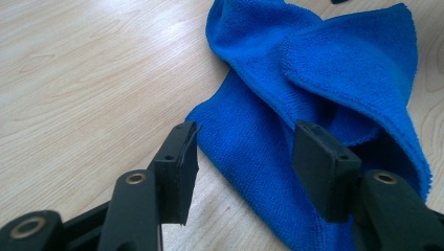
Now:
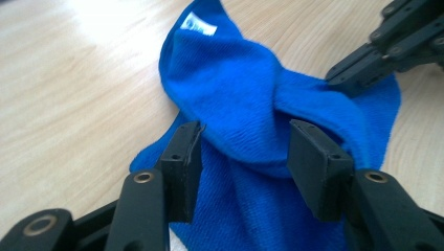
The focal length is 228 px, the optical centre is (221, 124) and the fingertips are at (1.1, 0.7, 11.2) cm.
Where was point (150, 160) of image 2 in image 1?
[205, 115]
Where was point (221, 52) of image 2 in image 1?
[271, 19]
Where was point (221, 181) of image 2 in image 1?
[271, 140]
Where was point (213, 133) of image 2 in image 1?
[266, 93]
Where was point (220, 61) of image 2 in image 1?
[270, 27]
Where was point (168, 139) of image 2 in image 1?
[219, 99]
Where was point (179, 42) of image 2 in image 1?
[230, 6]
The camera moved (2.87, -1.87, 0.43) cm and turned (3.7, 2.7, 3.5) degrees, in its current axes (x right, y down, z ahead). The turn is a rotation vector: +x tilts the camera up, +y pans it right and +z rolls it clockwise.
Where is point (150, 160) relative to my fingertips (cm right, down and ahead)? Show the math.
Match in image 1: (205, 115)
Lens distortion: small
With the camera's turn undone = (205, 115) rotated by (-3.7, -2.7, -3.5) degrees = (194, 131)
Shift in x = 194 − 150 = 44 px
Pixels from centre = 194 − 221 = -27 px
Depth = (focal length × move right − pixels from centre × move ahead) / shift = (228 × 2.87 − (-27) × 0.43) / 44 = (654.36 − (-11.61)) / 44 = 665.97 / 44 = 15.1 cm
Right of the camera = (x − centre x) × depth / focal length = (150 − 221) × 15.1 / 228 = -4.7 cm
Down from the camera = (y − centre y) × depth / focal length = (160 − 124) × 15.1 / 228 = 2.4 cm
Offset = (right, down, depth) − fingertips = (-4.7, 2.4, 15.1) − (1.1, 0.7, 11.2) = (-5.8, 1.7, 3.9) cm
Is that point where the fingertips would close? no
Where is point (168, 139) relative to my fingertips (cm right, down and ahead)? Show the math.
Match in image 1: (219, 99)
Lens distortion: small
With the camera's turn undone = (219, 99) rotated by (-3.7, -2.7, -3.5) degrees = (207, 114)
Shift in x = 207 − 168 = 39 px
Pixels from centre = 207 − 221 = -14 px
Depth = (focal length × move right − pixels from centre × move ahead) / shift = (228 × 2.87 − (-14) × 0.43) / 39 = (654.36 − (-6.02)) / 39 = 660.38 / 39 = 16.9 cm
Right of the camera = (x − centre x) × depth / focal length = (168 − 221) × 16.9 / 228 = -3.9 cm
Down from the camera = (y − centre y) × depth / focal length = (139 − 124) × 16.9 / 228 = 1.1 cm
Offset = (right, down, depth) − fingertips = (-3.9, 1.1, 16.9) − (1.1, 0.7, 11.2) = (-5.0, 0.4, 5.7) cm
Is that point where the fingertips would close? no
